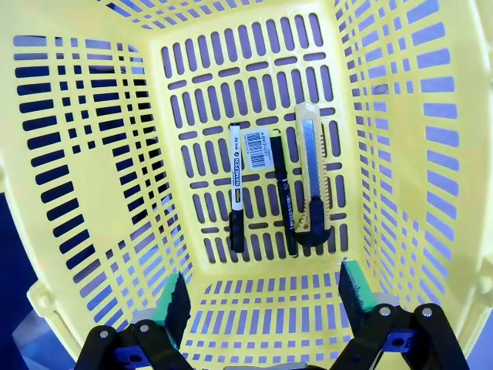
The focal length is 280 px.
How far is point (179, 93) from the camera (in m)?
0.277
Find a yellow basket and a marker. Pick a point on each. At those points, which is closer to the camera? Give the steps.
Yellow basket: pixel (124, 92), depth ≈ 23.2 cm
Marker: pixel (236, 231), depth ≈ 29.7 cm
Comparison: 23.2 < 29.7
Closer: yellow basket
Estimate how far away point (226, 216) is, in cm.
31.1
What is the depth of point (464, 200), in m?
0.104
